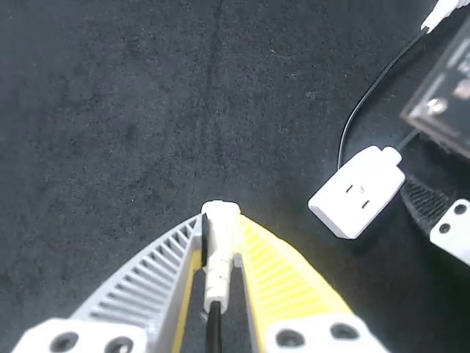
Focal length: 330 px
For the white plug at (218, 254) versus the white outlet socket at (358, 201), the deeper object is the white outlet socket.
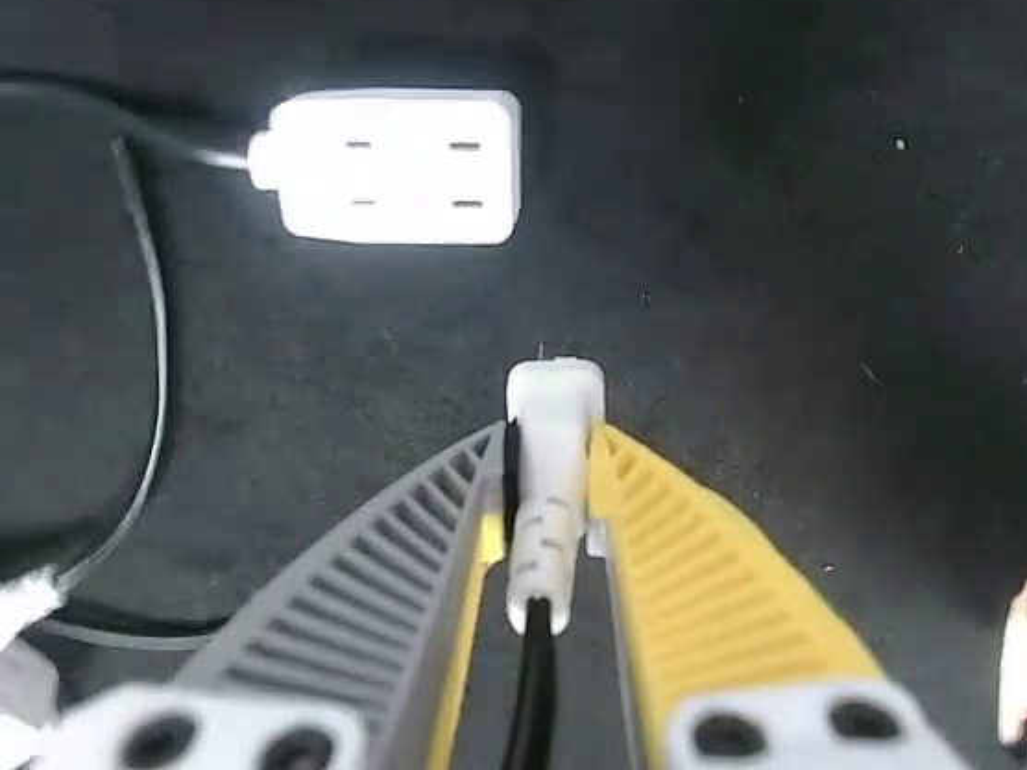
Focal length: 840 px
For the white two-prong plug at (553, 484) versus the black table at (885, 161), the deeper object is the black table.
